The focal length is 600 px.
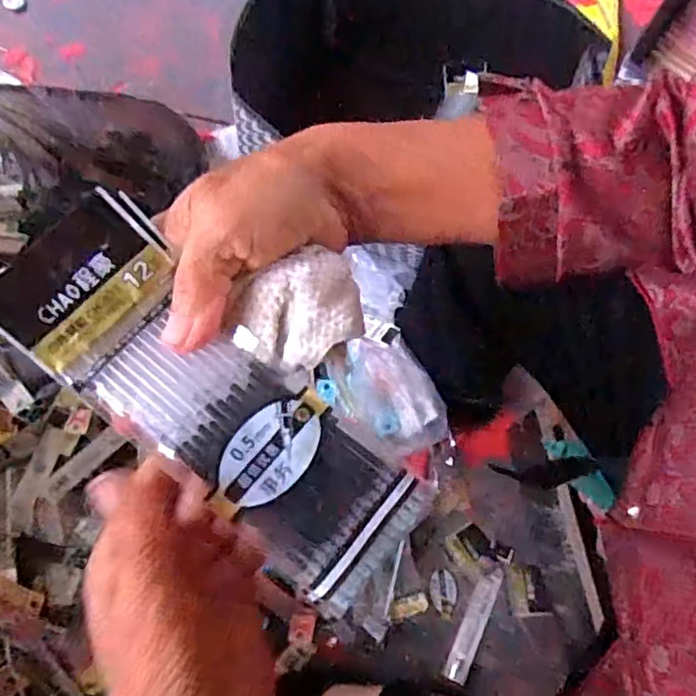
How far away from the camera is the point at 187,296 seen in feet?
0.776

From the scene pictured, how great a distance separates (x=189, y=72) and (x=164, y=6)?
0.333 feet

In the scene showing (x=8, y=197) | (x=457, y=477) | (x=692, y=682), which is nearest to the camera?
(x=692, y=682)

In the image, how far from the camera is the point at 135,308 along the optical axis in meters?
0.248

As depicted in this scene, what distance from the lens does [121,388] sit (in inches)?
9.38

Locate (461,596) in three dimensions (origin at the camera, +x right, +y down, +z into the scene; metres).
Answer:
(0.130, 0.285, 0.669)

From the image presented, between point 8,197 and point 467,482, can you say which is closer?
point 467,482

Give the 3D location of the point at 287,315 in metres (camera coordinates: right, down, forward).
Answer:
(-0.024, -0.013, 0.250)

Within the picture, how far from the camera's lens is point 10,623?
23.62 inches

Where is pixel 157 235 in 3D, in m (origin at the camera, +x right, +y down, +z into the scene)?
(-0.075, -0.044, 0.246)

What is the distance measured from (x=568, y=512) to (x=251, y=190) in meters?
0.460

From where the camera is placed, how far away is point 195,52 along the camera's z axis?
1.022 metres

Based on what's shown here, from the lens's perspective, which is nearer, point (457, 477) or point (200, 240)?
point (200, 240)

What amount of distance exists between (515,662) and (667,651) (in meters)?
0.484

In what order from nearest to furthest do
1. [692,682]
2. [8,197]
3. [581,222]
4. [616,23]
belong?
[692,682], [581,222], [8,197], [616,23]

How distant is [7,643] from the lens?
591 mm

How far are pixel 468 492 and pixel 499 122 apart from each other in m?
0.520

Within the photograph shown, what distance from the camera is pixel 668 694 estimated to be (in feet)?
0.745

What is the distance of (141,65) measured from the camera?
3.214ft

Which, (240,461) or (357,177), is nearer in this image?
(240,461)

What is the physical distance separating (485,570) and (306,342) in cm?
54.7

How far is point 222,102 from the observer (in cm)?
102.0

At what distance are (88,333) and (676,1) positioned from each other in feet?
2.941
